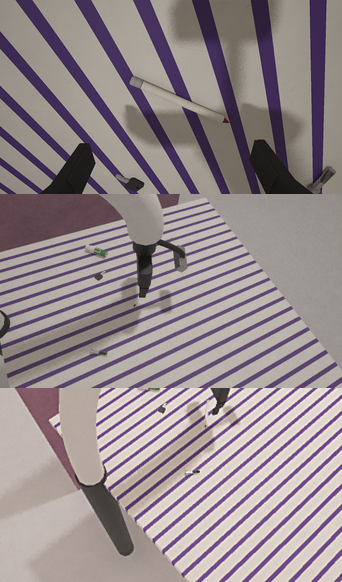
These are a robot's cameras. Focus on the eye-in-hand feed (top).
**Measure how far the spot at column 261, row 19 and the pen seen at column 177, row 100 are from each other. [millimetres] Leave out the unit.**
93

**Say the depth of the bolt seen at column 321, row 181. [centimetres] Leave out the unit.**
22.3

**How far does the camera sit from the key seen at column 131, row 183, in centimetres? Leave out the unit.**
23.3

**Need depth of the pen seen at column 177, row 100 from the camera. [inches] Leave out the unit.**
6.5

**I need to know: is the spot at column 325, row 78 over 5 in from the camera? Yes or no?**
Yes.

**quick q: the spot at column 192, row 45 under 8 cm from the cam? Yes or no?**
No.

